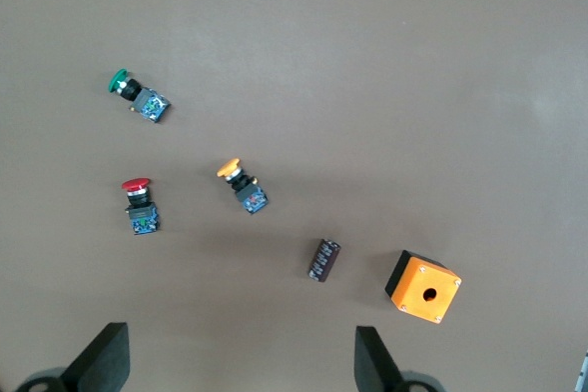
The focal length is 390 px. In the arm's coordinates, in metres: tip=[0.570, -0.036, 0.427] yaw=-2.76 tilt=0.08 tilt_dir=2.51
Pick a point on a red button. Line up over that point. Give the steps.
Red button: pixel (136, 183)
Going straight down, the gripper lands at: (249, 185)
Gap right in the picture ≈ -0.162 m
Gap up in the picture ≈ 0.006 m
Picture right, in the arm's axes = (cos(yaw), sin(yaw)) = (cos(-2.76), sin(-2.76)) = (-0.928, -0.372)
Picture up, in the arm's axes = (-sin(yaw), cos(yaw)) = (0.372, -0.928)
Move = gap right × picture right + gap up × picture up = -0.162 × (-0.928, -0.372) + 0.006 × (0.372, -0.928) = (0.153, 0.055) m
New position = tip + move = (0.570, -0.036) + (0.153, 0.055) = (0.723, 0.019) m
Length of the move = √(0.153² + 0.055²) = 0.163 m
Lined up before moving (within 0.02 m)? 0.163 ≥ 0.02, so no
